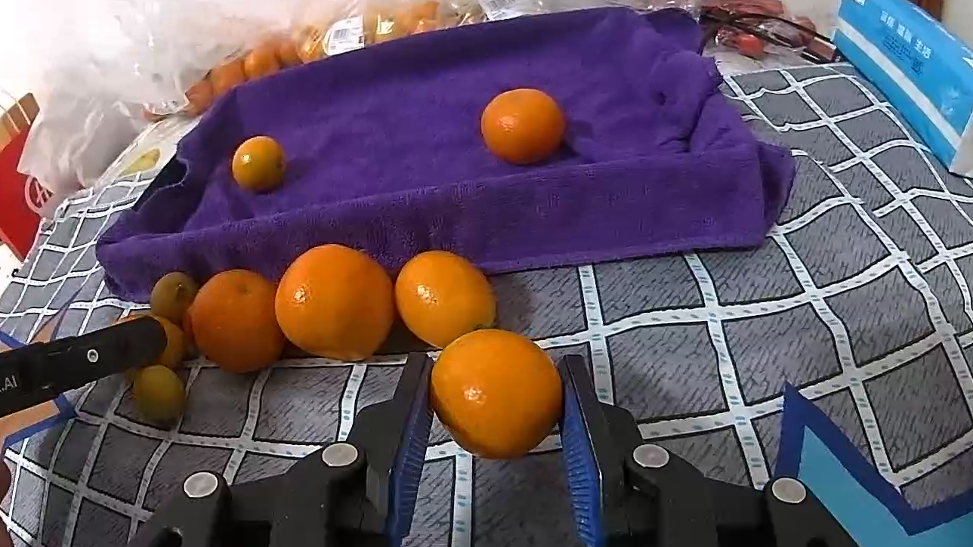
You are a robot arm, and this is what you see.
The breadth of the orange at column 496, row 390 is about 3 cm.
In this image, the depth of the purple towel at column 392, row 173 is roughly 24 cm.
